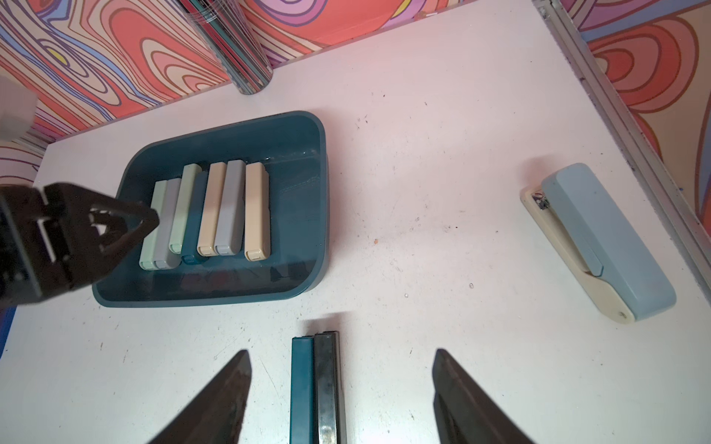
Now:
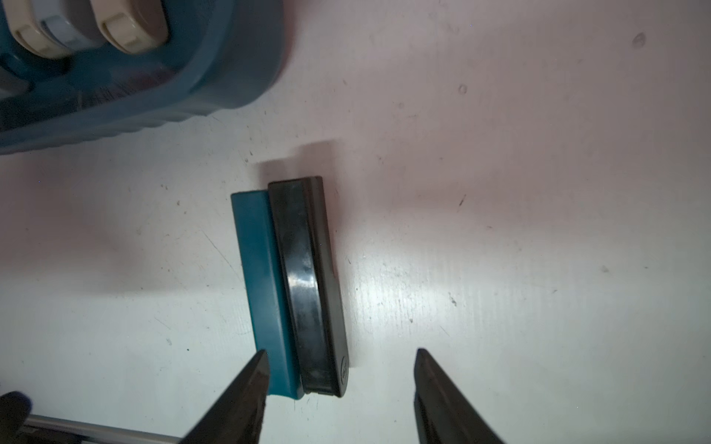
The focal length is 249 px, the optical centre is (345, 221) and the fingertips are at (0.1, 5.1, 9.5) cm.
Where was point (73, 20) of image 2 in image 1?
[231, 246]
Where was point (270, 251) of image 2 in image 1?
[309, 374]
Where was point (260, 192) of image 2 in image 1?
[309, 338]
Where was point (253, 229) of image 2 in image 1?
[301, 360]
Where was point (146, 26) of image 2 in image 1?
[264, 252]
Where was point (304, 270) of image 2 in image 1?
[328, 386]
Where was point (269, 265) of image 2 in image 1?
[307, 383]
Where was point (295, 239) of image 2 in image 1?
[325, 367]
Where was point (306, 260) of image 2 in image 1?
[329, 379]
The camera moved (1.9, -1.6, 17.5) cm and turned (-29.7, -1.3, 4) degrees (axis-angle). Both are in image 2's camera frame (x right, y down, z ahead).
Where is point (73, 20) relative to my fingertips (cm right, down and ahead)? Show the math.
In image 1: (231, 246)
Lens distortion: small
Without the rotation = (231, 246) rotated by (29.7, 1.3, -4) degrees = (227, 120)
Parallax in x = 227 - 73 = 154 px
Pixels from centre = 227 - 345 = -118 px
Depth = (focal length · move right - pixels from centre · move ahead) / parallax = (249 · 1.9 - (-118) · 17.5) / 154 = (473.1 - (-2065)) / 154 = 2538.1 / 154 = 16.5 cm
Right of the camera ≈ -18.0 cm
Down from the camera ≈ -12.5 cm
From the fingertips = (right, down, depth) - fingertips = (-18.0, -12.5, 16.5) - (0.1, 5.1, 9.5) = (-18.1, -17.6, 7.0) cm
Would the fingertips close on that exact spot? no
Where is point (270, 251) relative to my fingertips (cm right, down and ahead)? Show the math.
In image 1: (309, 374)
Lens distortion: small
Without the rotation = (309, 374) rotated by (29.7, 1.3, -4) degrees = (325, 231)
Parallax in x = 325 - 270 = 55 px
Pixels from centre = 325 - 345 = -20 px
Depth = (focal length · move right - pixels from centre · move ahead) / parallax = (249 · 1.9 - (-20) · 17.5) / 55 = (473.1 - (-350)) / 55 = 823.1 / 55 = 15.0 cm
Right of the camera = (x - centre x) · depth / focal length = (270 - 345) · 15.0 / 249 = -4.5 cm
Down from the camera = (y - centre y) · depth / focal length = (251 - 221) · 15.0 / 249 = 1.8 cm
From the fingertips = (right, down, depth) - fingertips = (-4.5, 1.8, 15.0) - (0.1, 5.1, 9.5) = (-4.6, -3.3, 5.5) cm
Would the fingertips close on that exact spot? no
